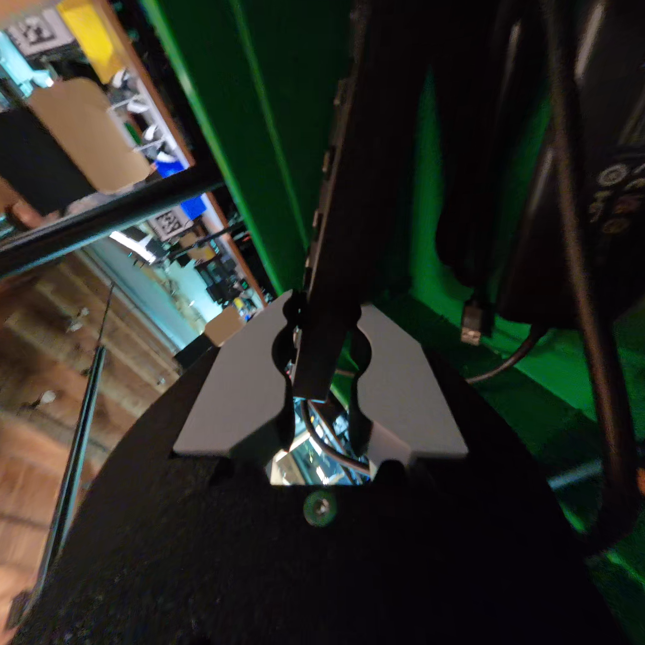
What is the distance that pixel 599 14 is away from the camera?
0.195 feet

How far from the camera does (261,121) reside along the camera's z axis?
0.11 m

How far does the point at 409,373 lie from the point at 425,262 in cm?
13.2

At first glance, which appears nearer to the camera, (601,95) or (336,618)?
(336,618)

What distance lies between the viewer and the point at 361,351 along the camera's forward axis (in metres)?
0.10

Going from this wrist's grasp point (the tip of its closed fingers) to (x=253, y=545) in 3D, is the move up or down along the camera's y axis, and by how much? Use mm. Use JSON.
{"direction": "down", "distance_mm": 52}

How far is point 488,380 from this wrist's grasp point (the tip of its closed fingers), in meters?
0.12

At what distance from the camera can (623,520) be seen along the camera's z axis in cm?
5.8

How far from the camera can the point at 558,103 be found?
2.42 inches

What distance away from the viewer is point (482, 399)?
0.251 feet

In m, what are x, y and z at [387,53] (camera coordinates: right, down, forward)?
(0.018, -0.075, 0.075)

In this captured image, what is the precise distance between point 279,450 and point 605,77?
12.1cm

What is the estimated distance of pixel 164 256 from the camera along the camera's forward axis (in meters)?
1.30

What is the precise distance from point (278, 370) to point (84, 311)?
6472 mm

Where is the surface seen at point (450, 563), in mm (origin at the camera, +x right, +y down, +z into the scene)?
(21, 39, 44)

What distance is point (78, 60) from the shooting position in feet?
5.43

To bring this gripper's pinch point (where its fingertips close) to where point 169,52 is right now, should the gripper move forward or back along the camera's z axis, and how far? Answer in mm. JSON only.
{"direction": "back", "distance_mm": 62}

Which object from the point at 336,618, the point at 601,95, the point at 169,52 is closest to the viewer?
the point at 336,618

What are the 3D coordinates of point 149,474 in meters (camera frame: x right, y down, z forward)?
(-0.037, 0.033, 0.059)

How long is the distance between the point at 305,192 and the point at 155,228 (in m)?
2.41

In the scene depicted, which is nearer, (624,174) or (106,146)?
(624,174)

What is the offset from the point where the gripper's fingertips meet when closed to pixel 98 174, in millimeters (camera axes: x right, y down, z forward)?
(-895, -578, 931)

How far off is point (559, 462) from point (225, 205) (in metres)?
1.66

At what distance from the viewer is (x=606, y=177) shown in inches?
2.91

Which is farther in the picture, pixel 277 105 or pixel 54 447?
pixel 54 447

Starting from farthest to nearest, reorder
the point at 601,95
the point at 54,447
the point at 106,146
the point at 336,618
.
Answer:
the point at 54,447 > the point at 106,146 > the point at 601,95 > the point at 336,618

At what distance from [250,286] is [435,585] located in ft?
5.37
